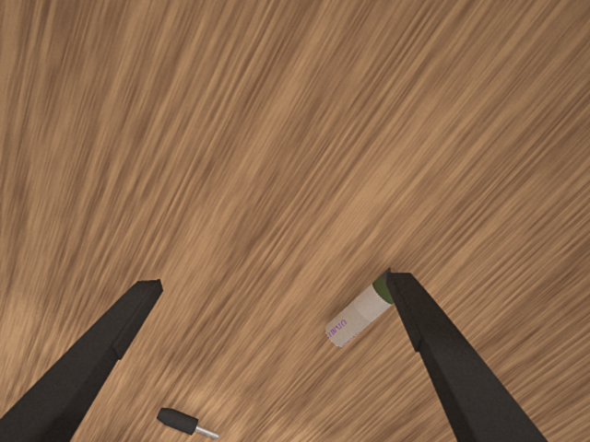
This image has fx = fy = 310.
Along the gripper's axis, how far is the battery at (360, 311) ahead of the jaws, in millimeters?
~36 mm
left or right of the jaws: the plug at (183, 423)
Left
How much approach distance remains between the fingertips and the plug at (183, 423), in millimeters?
~42 mm
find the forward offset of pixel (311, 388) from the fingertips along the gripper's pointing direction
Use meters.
~0.047 m
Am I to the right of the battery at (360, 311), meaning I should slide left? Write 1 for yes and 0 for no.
0
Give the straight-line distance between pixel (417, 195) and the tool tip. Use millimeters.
~83 mm
